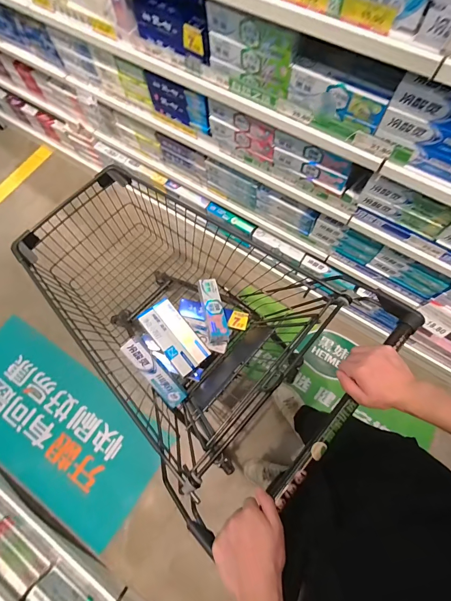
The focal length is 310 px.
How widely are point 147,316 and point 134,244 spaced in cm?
30.9

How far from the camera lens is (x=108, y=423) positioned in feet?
4.522

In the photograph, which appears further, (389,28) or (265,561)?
(389,28)

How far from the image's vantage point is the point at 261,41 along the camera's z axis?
0.679m

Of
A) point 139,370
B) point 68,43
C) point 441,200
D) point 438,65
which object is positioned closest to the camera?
point 438,65

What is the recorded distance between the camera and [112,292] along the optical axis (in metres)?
1.076

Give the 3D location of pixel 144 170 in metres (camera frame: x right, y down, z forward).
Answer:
(-0.389, -0.622, 1.475)

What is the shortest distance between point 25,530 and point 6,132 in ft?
7.459

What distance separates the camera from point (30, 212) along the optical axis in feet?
5.832

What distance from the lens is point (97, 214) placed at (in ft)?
3.062

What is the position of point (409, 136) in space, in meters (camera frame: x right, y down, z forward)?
(0.398, -0.356, 0.668)

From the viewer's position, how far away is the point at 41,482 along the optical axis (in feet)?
4.492

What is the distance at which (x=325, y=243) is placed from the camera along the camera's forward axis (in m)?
1.144

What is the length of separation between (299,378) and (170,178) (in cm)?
107.7

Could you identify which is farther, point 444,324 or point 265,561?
point 444,324

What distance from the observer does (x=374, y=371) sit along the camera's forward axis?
455mm

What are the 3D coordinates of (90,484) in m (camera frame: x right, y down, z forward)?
(-0.567, 0.772, 1.296)

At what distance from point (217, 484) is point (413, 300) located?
1.070 meters

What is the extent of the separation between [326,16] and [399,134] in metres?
0.275

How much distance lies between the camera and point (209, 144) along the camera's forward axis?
1.053 meters

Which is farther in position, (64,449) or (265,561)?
(64,449)

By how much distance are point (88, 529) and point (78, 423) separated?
40.7 cm

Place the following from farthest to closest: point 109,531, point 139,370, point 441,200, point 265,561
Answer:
point 109,531 > point 139,370 > point 441,200 > point 265,561
